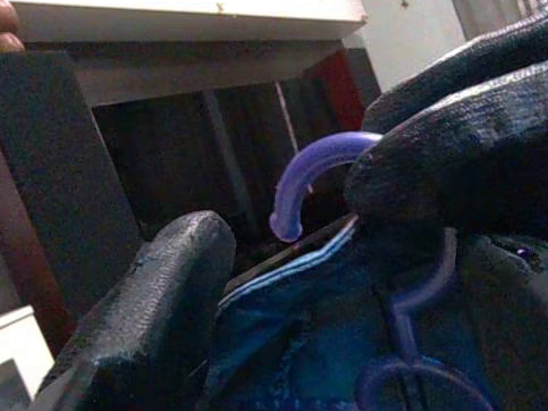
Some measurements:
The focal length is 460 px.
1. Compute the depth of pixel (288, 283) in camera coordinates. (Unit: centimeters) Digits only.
12.4
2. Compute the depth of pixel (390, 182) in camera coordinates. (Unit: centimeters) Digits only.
8.9
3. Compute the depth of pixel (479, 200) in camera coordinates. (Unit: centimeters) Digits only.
8.1
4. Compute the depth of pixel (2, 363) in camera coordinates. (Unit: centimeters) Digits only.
94.7
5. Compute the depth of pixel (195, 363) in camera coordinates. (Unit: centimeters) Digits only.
7.8
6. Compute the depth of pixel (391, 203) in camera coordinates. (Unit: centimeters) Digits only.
9.0
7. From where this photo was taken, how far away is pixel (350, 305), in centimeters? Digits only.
12.7
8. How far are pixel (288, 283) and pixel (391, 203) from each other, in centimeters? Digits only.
4.5
